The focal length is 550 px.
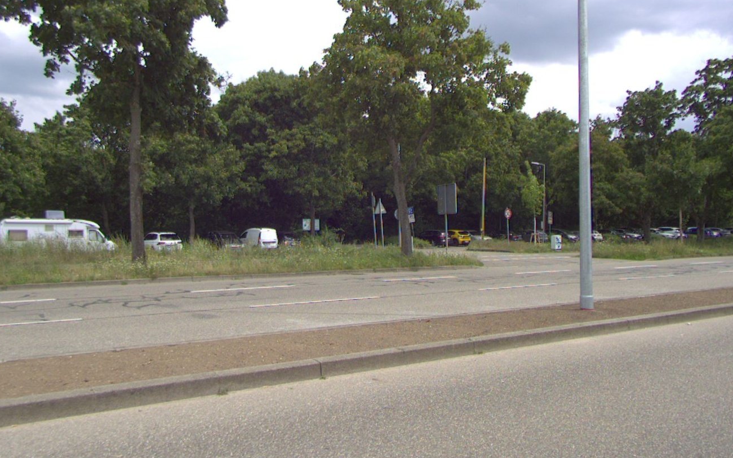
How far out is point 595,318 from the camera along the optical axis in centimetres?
780

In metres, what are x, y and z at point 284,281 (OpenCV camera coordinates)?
(-2.13, 1.31, 14.25)

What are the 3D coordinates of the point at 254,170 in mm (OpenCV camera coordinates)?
(-8969, -4442, 43284)

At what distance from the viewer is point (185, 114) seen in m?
20.3

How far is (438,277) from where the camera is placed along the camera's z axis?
51.4ft

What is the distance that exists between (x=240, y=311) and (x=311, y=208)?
3549 cm

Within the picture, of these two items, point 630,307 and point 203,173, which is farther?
point 203,173

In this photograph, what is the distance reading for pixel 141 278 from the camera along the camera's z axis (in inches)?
613

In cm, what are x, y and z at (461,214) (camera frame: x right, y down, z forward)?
(1008, -148, 6149)

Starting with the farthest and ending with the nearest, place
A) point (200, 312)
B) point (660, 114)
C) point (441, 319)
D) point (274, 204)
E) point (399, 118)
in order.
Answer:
1. point (660, 114)
2. point (274, 204)
3. point (399, 118)
4. point (200, 312)
5. point (441, 319)

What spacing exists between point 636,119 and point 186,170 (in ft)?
131

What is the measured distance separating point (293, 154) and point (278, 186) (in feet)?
9.57

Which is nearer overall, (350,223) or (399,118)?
(399,118)

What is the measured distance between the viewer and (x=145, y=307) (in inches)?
355

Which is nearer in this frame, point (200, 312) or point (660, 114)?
point (200, 312)

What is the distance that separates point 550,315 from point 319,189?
35618 mm

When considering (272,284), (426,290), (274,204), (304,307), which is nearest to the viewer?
(304,307)

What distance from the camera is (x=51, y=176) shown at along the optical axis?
35440 mm

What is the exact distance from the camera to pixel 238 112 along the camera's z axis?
41490 millimetres

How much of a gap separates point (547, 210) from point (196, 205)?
38.8 metres

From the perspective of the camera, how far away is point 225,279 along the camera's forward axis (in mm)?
15194

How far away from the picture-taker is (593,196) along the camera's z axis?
4478cm

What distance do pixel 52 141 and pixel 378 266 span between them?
29016 mm
